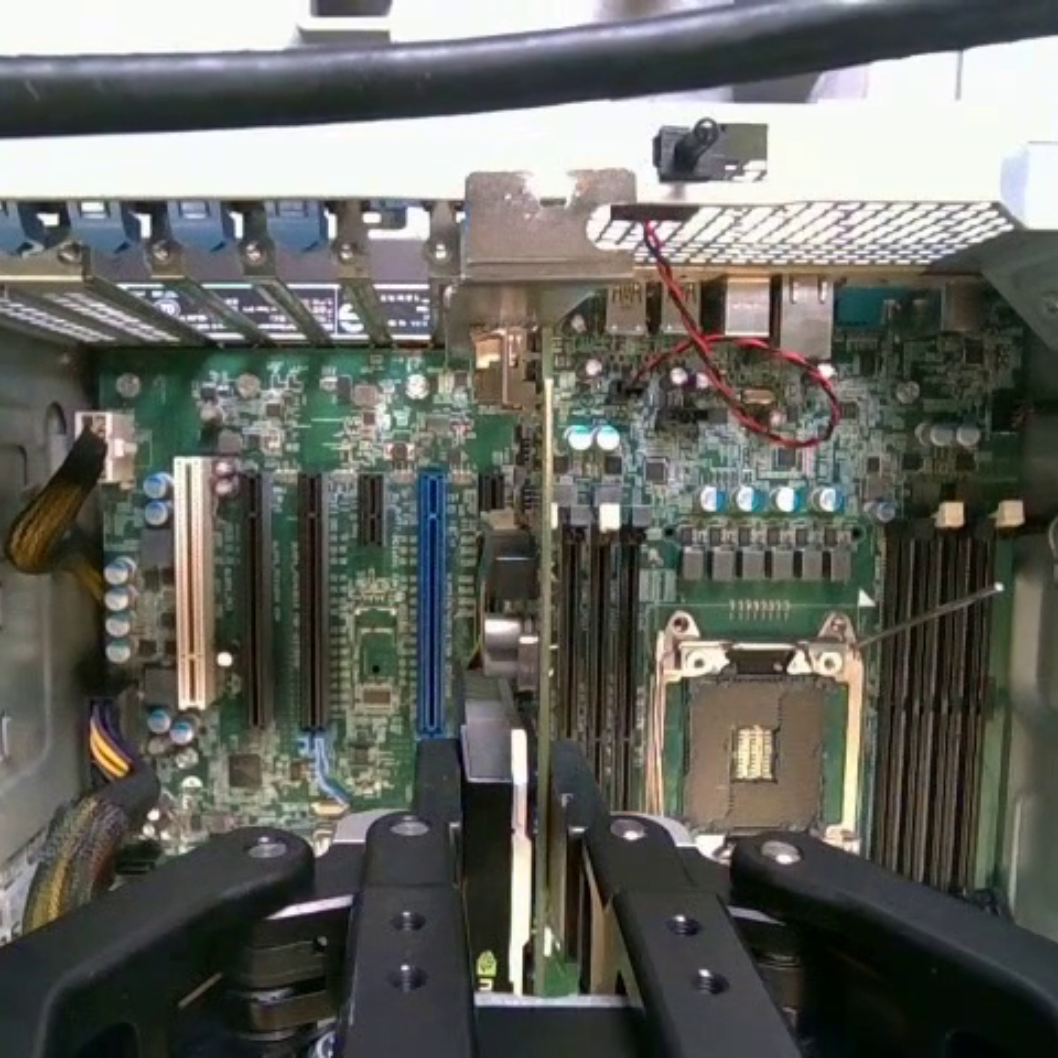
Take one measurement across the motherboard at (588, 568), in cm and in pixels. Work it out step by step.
Actual size ≈ 31.5 cm
Endpoints: (107, 566), (1009, 571)
Size in the image = √((1009 - 107)² + (571 - 566)²) = 902 px
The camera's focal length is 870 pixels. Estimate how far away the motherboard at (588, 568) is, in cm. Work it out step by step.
Distance = focal length · actual size / size in the image = 870 · 31.5 / 902 = 30.4 cm
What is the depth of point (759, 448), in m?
0.30
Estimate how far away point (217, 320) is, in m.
0.25
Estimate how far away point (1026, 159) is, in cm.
16.0
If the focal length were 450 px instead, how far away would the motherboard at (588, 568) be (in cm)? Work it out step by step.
Distance = focal length · actual size / size in the image = 450 · 31.5 / 902 = 15.7 cm
